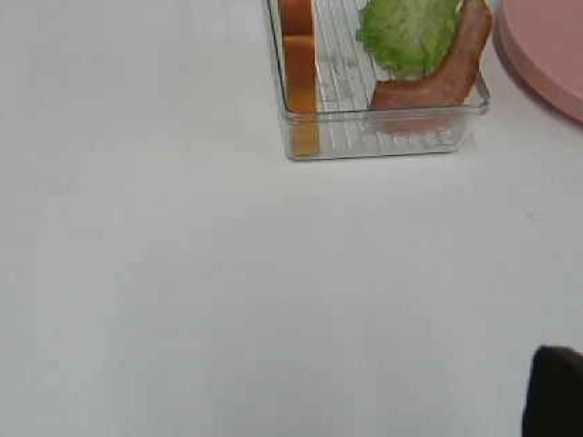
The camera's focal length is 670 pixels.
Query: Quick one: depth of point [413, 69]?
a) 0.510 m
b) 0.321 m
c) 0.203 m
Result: a
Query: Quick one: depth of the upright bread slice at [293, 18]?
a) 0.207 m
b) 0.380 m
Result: b
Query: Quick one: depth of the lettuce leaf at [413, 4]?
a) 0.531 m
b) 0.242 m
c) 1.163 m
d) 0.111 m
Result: a
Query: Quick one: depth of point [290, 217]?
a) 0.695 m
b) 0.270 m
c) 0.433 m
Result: c
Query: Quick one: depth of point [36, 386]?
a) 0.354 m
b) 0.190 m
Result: a
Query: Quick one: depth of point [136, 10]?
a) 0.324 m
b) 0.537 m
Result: b
